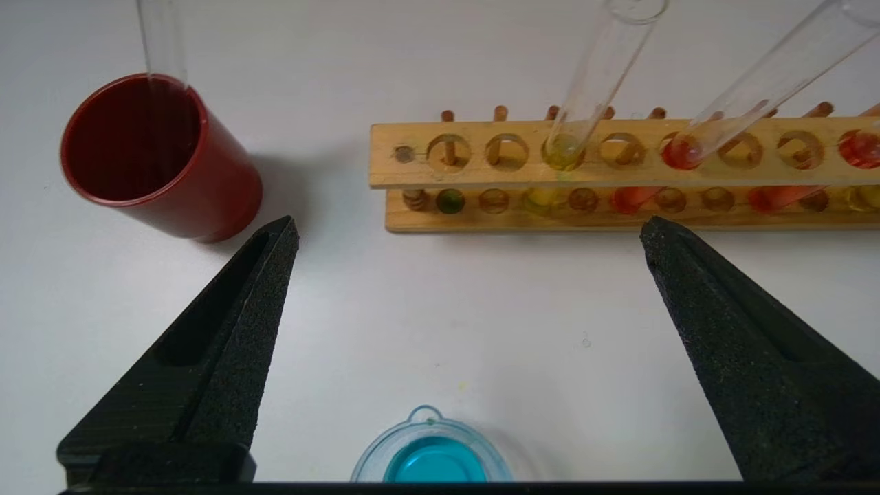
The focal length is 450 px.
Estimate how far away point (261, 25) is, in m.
0.375
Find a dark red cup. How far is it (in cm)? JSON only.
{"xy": [155, 155], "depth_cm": 29.8}
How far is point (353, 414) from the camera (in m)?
0.282
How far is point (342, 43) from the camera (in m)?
0.366
